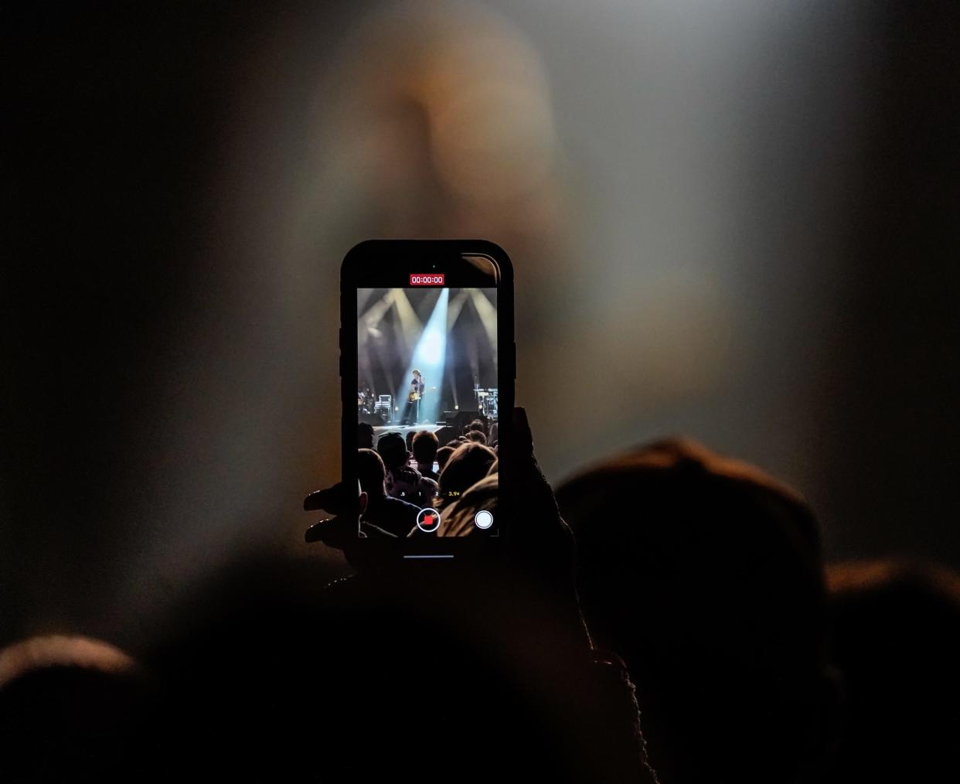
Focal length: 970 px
Q1. Estimate the actual length of the smartphone at x=429, y=395.
Options: 7 centimeters | 14 centimeters
A1. 14 centimeters

Q2. To pick up the smartphone at x=429, y=395, how wide is it across?
Options: 7 centimeters | 11 centimeters
A2. 7 centimeters

Q3. From this vantage point, how far off is the smartphone at x=429, y=395?
Options: 18 centimeters | 65 centimeters | 28 centimeters | 42 centimeters
A3. 42 centimeters

